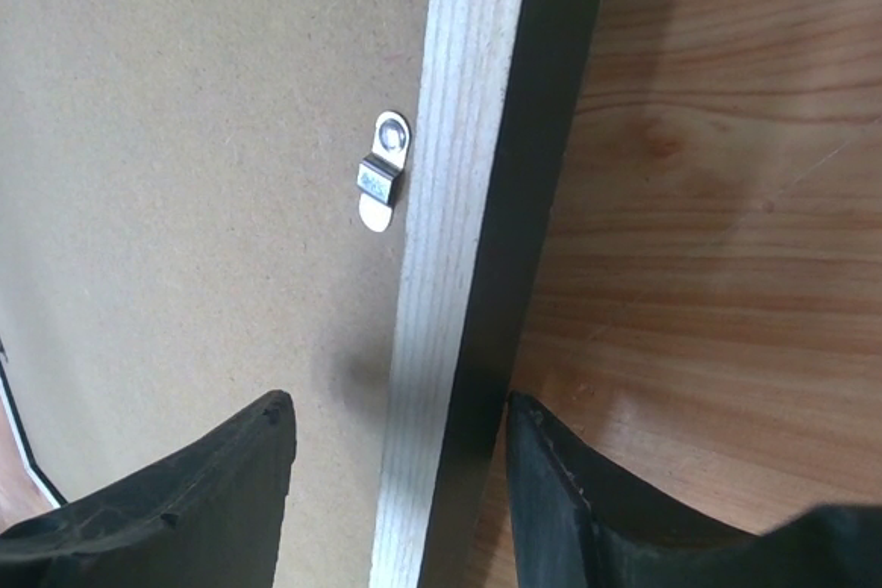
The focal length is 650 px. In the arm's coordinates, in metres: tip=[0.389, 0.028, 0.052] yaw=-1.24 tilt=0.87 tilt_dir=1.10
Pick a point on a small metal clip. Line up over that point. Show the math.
Small metal clip: at (382, 165)
Going straight down, the gripper lands at: (391, 408)
Error right in the picture ≈ 0.001 m
Error up in the picture ≈ 0.053 m
Picture right, in the arm's axes = (cos(yaw), sin(yaw)) = (cos(-1.24), sin(-1.24)) = (0.325, -0.946)
Picture up, in the arm's axes = (-sin(yaw), cos(yaw)) = (0.946, 0.325)
Move = error right * picture right + error up * picture up = 0.001 * (0.325, -0.946) + 0.053 * (0.946, 0.325) = (0.050, 0.016) m
Target = tip + move = (0.389, 0.028) + (0.050, 0.016) = (0.439, 0.044) m
Length of the move = sqrt(0.050^2 + 0.016^2) = 0.052 m
Lined up already (within 0.02 m)? 0.052 >= 0.02, so no
